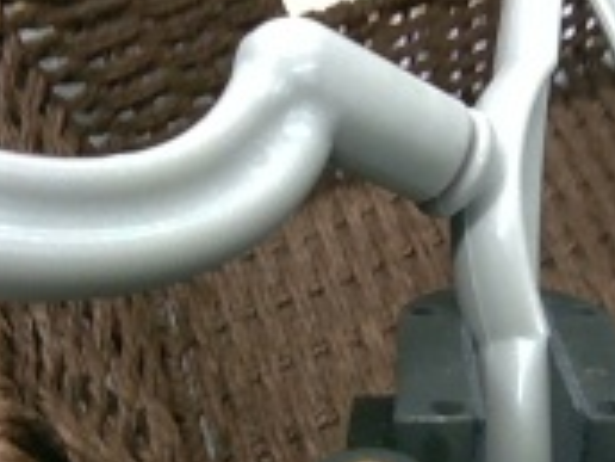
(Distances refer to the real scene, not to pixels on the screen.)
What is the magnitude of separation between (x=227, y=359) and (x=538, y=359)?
7.75 inches

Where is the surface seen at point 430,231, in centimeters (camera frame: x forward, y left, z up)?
(29.0, -4.7, 0.0)

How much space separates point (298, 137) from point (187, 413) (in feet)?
0.67

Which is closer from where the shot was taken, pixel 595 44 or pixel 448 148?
pixel 448 148

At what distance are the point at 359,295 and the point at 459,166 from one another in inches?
7.65

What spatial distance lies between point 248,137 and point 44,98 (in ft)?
0.67

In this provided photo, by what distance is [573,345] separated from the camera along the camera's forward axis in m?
0.09

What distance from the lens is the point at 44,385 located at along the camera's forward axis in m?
0.17

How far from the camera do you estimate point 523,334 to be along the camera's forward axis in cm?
9.2

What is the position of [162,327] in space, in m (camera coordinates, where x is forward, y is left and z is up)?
(0.285, 0.050, -0.035)

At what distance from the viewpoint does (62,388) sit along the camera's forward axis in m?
0.17

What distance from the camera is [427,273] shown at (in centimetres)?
27.9

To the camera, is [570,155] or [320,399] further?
[570,155]

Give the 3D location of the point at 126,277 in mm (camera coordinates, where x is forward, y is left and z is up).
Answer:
(66, 14, -4)

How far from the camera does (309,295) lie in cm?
28.5

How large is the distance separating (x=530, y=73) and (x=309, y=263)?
19.6 centimetres

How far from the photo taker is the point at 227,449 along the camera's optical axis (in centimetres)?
25.6

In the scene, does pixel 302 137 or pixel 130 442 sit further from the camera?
pixel 130 442

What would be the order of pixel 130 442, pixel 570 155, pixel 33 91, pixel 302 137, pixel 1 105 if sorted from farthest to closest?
pixel 570 155 → pixel 33 91 → pixel 1 105 → pixel 130 442 → pixel 302 137

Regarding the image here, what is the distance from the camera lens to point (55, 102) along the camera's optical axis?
0.27 metres

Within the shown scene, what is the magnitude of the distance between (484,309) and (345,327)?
0.597ft

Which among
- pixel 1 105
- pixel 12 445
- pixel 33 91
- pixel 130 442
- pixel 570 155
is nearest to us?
pixel 12 445

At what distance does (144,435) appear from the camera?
0.21 metres
